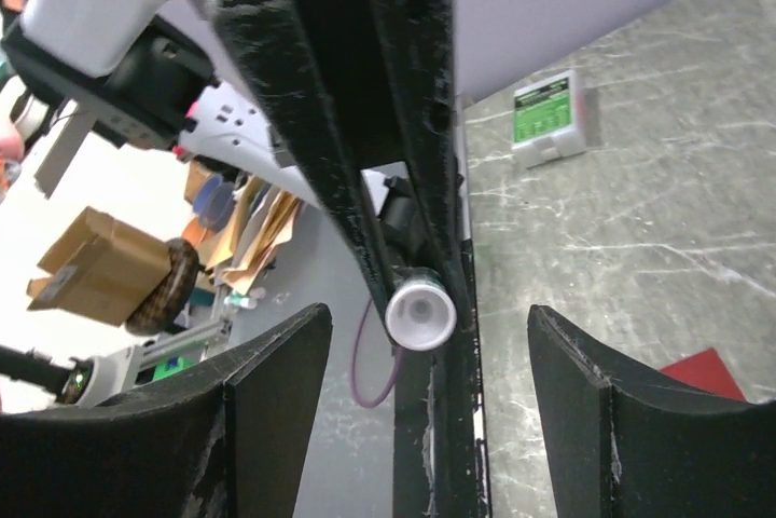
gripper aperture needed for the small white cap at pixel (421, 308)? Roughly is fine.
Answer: The small white cap at pixel (421, 308): about 2 centimetres.
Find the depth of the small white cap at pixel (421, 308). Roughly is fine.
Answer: Roughly 14 centimetres from the viewpoint.
